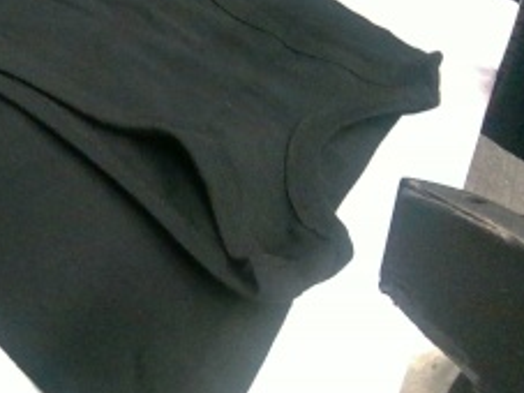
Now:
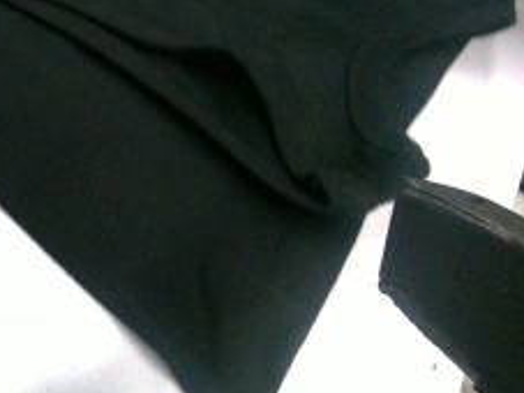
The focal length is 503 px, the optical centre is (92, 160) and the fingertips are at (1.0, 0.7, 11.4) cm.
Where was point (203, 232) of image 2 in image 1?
[141, 313]
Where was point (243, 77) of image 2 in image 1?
[186, 155]
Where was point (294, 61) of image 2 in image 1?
[235, 138]
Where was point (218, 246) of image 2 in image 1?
[154, 327]
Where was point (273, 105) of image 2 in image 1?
[212, 185]
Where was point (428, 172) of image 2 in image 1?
[351, 256]
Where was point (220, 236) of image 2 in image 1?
[156, 319]
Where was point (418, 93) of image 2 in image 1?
[351, 170]
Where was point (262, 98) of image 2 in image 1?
[202, 178]
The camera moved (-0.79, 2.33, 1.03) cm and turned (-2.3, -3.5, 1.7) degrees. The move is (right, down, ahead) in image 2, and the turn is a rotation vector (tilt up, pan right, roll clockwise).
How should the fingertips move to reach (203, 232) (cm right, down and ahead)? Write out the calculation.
Same point in image 1: (141, 313)
Lens distortion: small
With the camera's turn undone = (141, 313) rotated by (2.3, 3.5, -1.7) degrees = (176, 290)
Parallax in y = 290 - 232 = 58 px
Pixels from centre = 290 - 160 = 130 px
Depth = (focal length * move down - pixels from centre * move ahead) / parallax = (503 * 2.33 - 130 * 1.03) / 58 = (1171.99 - 133.9) / 58 = 1038.09 / 58 = 17.9 cm
Right of the camera = (x - centre x) * depth / focal length = (203 - 92) * 17.9 / 503 = 4.0 cm
Down from the camera = (y - centre y) * depth / focal length = (232 - 160) * 17.9 / 503 = 2.6 cm
From the fingertips = (right, down, depth) - fingertips = (4.0, 2.6, 17.9) - (1.0, 0.7, 11.4) = (3.0, 1.9, 6.5) cm
Would closing now pinch that exact spot? no
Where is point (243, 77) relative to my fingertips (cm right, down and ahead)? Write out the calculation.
Same point in image 1: (186, 155)
Lens distortion: small
With the camera's turn undone = (186, 155) rotated by (2.3, 3.5, -1.7) degrees = (218, 131)
Parallax in y = 131 - 77 = 54 px
Pixels from centre = 131 - 160 = -29 px
Depth = (focal length * move down - pixels from centre * move ahead) / parallax = (503 * 2.33 - (-29) * 1.03) / 54 = (1171.99 - (-29.87)) / 54 = 1201.86 / 54 = 22.3 cm
Right of the camera = (x - centre x) * depth / focal length = (243 - 92) * 22.3 / 503 = 6.7 cm
Down from the camera = (y - centre y) * depth / focal length = (77 - 160) * 22.3 / 503 = -3.7 cm
From the fingertips = (right, down, depth) - fingertips = (6.7, -3.7, 22.3) - (1.0, 0.7, 11.4) = (5.7, -4.4, 10.9) cm
Would closing now pinch that exact spot? no
